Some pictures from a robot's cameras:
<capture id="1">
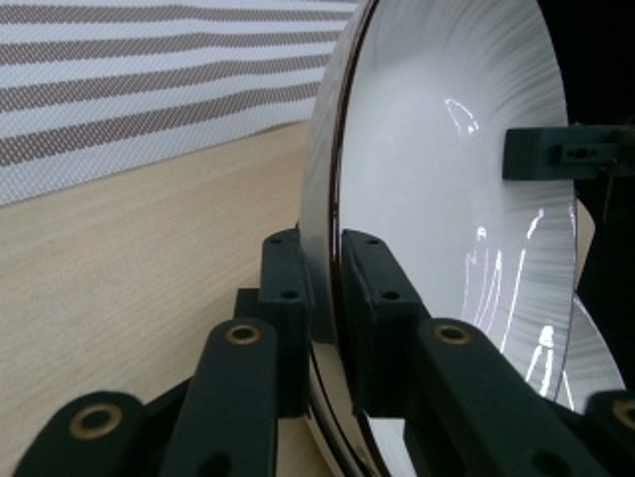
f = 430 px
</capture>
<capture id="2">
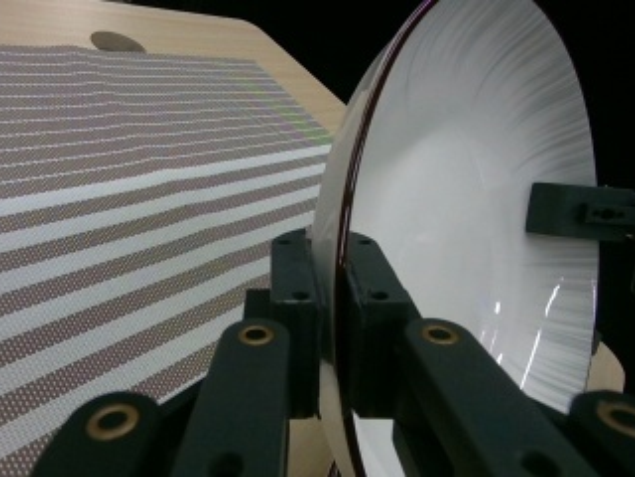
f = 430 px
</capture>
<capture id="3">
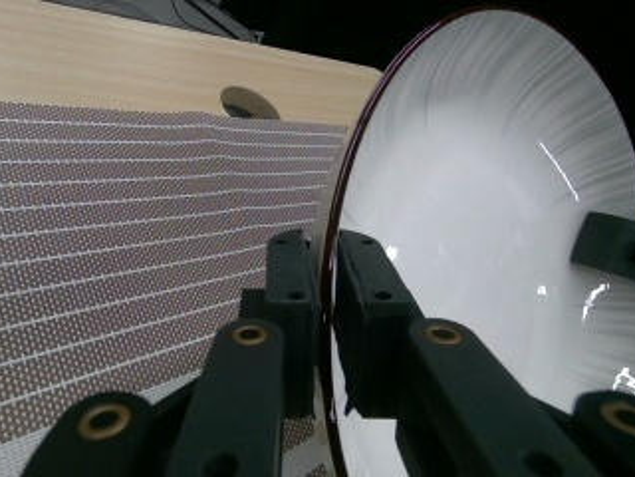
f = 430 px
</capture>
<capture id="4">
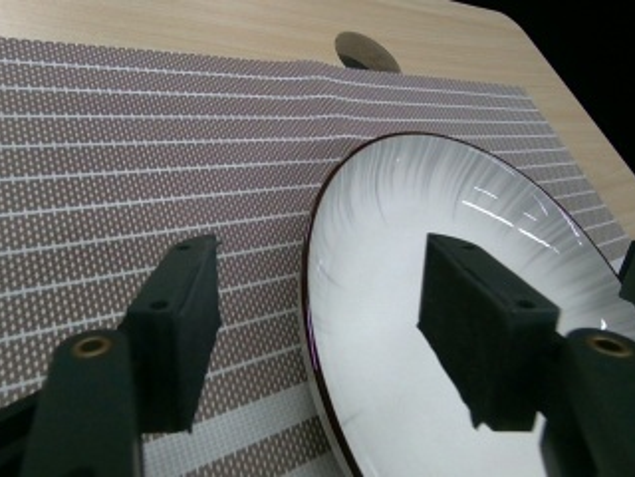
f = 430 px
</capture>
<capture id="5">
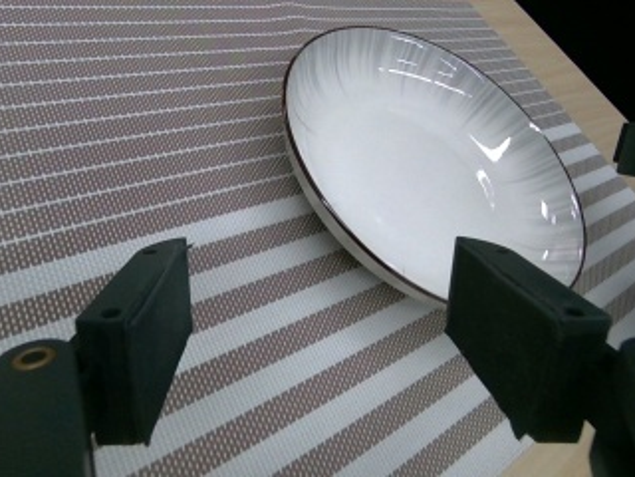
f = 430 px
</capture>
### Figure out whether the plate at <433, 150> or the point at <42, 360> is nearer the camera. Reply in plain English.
Checking the point at <42, 360> against the plate at <433, 150>, the one with less depth is the point at <42, 360>.

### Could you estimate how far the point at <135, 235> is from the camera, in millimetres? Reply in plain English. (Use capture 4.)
Along the camera's viewing axis, the point at <135, 235> is 143mm out.

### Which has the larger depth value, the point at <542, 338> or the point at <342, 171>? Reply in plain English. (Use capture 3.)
Of the point at <542, 338> and the point at <342, 171>, the more distant from the viewpoint is the point at <542, 338>.

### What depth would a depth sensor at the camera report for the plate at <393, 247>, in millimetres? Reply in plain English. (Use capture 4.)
Seen from the camera, the plate at <393, 247> lies at a depth of 192mm.

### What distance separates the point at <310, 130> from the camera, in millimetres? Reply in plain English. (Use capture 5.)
Seen from the camera, the point at <310, 130> lies at a depth of 226mm.

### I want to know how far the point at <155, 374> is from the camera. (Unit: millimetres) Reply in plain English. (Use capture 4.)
The estimated depth of the point at <155, 374> from the camera is 72mm.

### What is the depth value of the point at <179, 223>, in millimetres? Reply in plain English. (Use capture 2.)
The camera sees the point at <179, 223> at a depth of 272mm.

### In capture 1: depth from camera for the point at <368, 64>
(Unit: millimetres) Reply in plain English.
The range from the camera to the point at <368, 64> is 139mm.

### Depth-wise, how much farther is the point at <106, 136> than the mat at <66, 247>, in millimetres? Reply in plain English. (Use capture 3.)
The depth gap between the mat at <66, 247> and the farther point at <106, 136> is 46mm.

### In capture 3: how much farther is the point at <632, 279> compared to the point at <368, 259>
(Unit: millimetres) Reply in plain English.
Along the optical axis, the point at <632, 279> lies beyond the point at <368, 259> by 102mm.

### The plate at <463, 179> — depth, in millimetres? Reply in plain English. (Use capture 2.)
Along the camera's viewing axis, the plate at <463, 179> is 188mm out.

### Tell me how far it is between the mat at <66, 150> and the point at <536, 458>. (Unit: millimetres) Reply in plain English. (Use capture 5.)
The vector from the mat at <66, 150> to the point at <536, 458> has a length of 248mm.

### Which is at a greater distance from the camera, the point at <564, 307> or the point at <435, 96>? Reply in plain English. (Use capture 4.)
When the point at <564, 307> and the point at <435, 96> are compared by camera distance, the farther is the point at <435, 96>.

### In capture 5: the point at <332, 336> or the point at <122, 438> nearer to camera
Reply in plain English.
Between the point at <332, 336> and the point at <122, 438>, the lens is nearest to the point at <122, 438>.

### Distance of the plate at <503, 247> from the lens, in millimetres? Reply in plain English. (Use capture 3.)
The estimated depth of the plate at <503, 247> from the camera is 195mm.

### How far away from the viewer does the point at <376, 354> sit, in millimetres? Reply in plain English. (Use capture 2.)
The point at <376, 354> has a depth from the camera of 78mm.

